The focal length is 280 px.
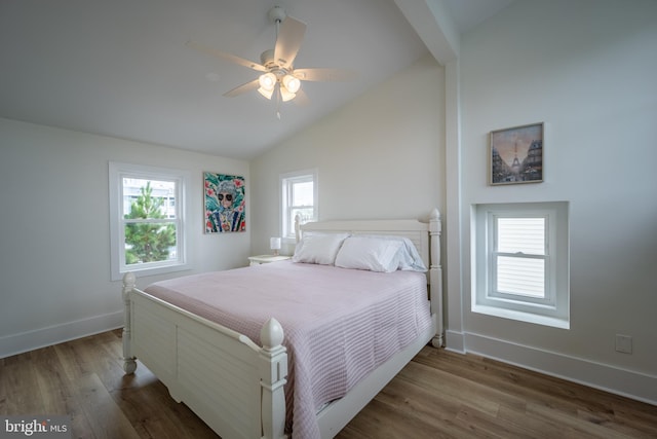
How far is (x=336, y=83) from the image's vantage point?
315cm

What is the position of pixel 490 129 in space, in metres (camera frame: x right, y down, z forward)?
(1.45, -0.81, 2.52)

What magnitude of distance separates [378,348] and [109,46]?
2.90 m

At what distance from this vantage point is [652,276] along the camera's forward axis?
6.27ft

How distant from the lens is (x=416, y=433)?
1.64 m

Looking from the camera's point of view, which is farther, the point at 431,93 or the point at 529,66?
the point at 431,93

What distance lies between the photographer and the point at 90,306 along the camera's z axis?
124 inches

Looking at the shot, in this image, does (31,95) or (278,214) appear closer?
(31,95)

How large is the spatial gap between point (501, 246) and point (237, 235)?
373cm

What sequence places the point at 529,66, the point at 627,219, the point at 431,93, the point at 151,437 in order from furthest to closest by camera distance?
1. the point at 431,93
2. the point at 529,66
3. the point at 627,219
4. the point at 151,437

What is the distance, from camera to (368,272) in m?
2.56

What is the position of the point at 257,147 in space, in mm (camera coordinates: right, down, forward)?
(-1100, -1107, 4336)

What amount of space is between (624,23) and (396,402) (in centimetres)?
308

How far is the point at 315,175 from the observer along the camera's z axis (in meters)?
3.91

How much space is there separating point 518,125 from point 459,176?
1.97 ft

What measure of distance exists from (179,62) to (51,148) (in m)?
1.76

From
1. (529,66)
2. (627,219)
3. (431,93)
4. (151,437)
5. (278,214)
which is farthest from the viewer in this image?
(278,214)

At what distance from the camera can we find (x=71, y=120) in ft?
9.36

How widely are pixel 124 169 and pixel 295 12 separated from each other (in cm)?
269

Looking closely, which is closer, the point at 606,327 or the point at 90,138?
the point at 606,327

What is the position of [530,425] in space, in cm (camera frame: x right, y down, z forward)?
(122, 124, 170)

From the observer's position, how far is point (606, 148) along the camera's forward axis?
2.03 m

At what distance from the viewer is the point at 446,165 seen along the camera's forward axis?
2.76m
